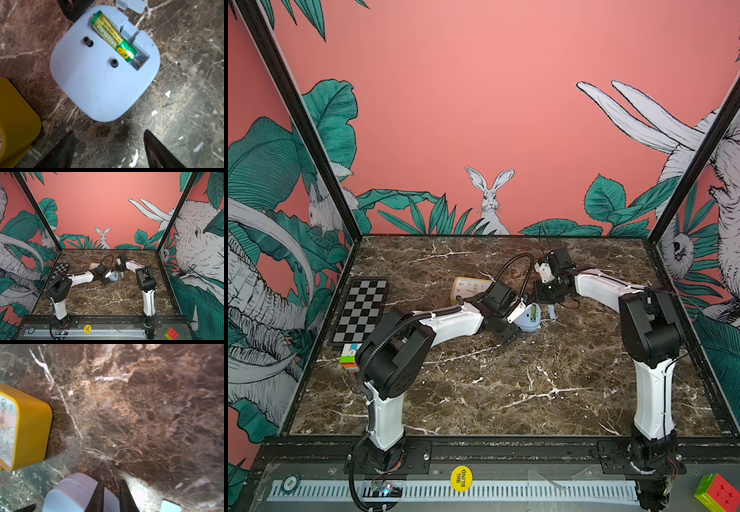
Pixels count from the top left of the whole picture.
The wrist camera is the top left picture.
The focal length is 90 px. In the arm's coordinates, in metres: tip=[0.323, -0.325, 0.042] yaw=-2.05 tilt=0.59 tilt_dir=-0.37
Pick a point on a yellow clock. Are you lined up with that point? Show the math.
Yellow clock: at (5, 108)
Where the gripper would land: (110, 126)
Offset right in the image ≈ -0.106 m
Offset up in the image ≈ 0.025 m
Image right, in the arm's axes = (cos(yaw), sin(yaw)) = (cos(-2.05), sin(-2.05)) = (-0.461, -0.887)
Image up, in the arm's axes = (-sin(yaw), cos(yaw)) = (0.887, -0.461)
Move = offset right × image right + offset up × image up = -0.106 × (-0.461, -0.887) + 0.025 × (0.887, -0.461) = (0.071, 0.082) m
New position = tip + move = (0.323, -0.325) + (0.071, 0.082) = (0.394, -0.243) m
Length of the move = √(0.071² + 0.082²) = 0.108 m
Lined up (within 0.02 m)? 0.108 ≥ 0.02, so no
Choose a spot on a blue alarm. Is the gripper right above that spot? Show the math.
Blue alarm: at (93, 86)
Where the gripper would land: (110, 126)
Offset right in the image ≈ -0.012 m
Offset up in the image ≈ 0.045 m
Image right, in the arm's axes = (cos(yaw), sin(yaw)) = (cos(-2.05), sin(-2.05)) = (-0.461, -0.887)
Image up, in the arm's axes = (-sin(yaw), cos(yaw)) = (0.887, -0.461)
Move = offset right × image right + offset up × image up = -0.012 × (-0.461, -0.887) + 0.045 × (0.887, -0.461) = (0.045, -0.010) m
New position = tip + move = (0.323, -0.325) + (0.045, -0.010) = (0.368, -0.335) m
Length of the move = √(0.045² + (-0.010)²) = 0.046 m
Lined up (within 0.02 m)? 0.046 ≥ 0.02, so no
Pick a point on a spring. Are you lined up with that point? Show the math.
Spring: at (136, 62)
Where the gripper would land: (110, 126)
Offset right in the image ≈ 0.027 m
Offset up in the image ≈ 0.065 m
Image right, in the arm's axes = (cos(yaw), sin(yaw)) = (cos(-2.05), sin(-2.05)) = (-0.461, -0.887)
Image up, in the arm's axes = (-sin(yaw), cos(yaw)) = (0.887, -0.461)
Move = offset right × image right + offset up × image up = 0.027 × (-0.461, -0.887) + 0.065 × (0.887, -0.461) = (0.045, -0.054) m
New position = tip + move = (0.323, -0.325) + (0.045, -0.054) = (0.368, -0.379) m
Length of the move = √(0.045² + (-0.054)²) = 0.070 m
Lined up (within 0.02 m)? 0.070 ≥ 0.02, so no
